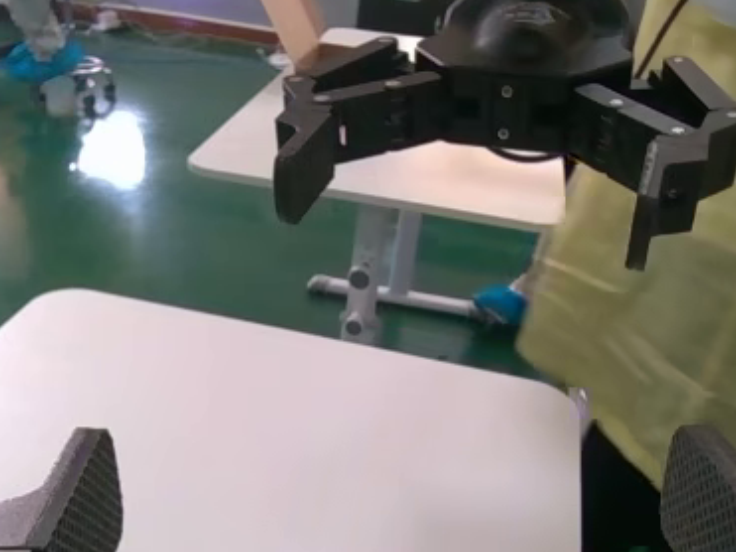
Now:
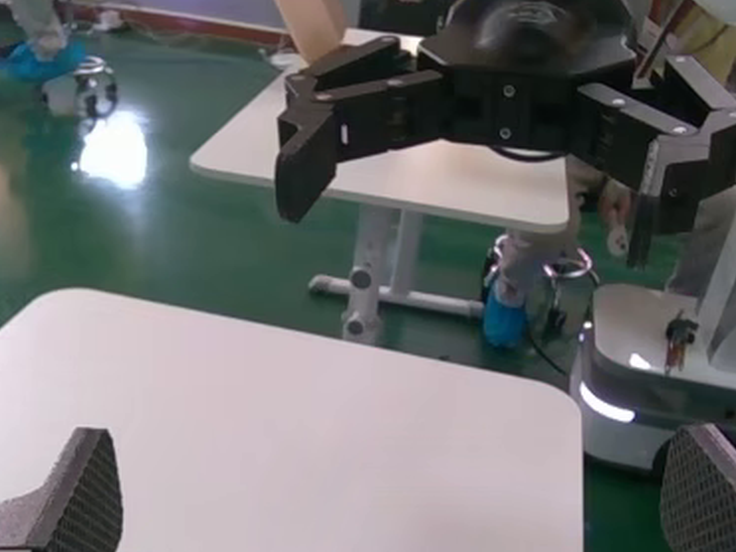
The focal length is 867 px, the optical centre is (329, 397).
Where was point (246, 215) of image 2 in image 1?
[245, 215]
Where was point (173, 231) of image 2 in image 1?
[171, 231]
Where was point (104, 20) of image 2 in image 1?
[102, 20]
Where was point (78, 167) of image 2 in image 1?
[76, 168]
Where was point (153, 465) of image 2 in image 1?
[151, 466]
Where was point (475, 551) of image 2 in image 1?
[472, 550]
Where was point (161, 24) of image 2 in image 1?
[159, 24]
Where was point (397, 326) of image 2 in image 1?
[396, 326]
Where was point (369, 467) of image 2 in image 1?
[367, 467]
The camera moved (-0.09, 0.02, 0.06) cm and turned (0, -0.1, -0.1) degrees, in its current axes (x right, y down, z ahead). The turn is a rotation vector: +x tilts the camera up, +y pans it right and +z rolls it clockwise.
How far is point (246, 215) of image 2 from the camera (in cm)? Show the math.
In image 1: (245, 215)
Lens distortion: small
Corrected for the turn = (245, 215) rotated by (0, 0.1, 0.1) degrees = (247, 215)
Parallax in x = 247 - 246 = 1 px, too small to triangulate
Depth by eye ~ 311.3 cm
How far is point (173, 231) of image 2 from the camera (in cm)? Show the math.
In image 1: (171, 231)
Lens distortion: small
Corrected for the turn = (171, 231) rotated by (0, 0.1, 0.1) degrees = (173, 231)
Parallax in x = 173 - 173 = 0 px, too small to triangulate
Depth by eye ~ 294.5 cm
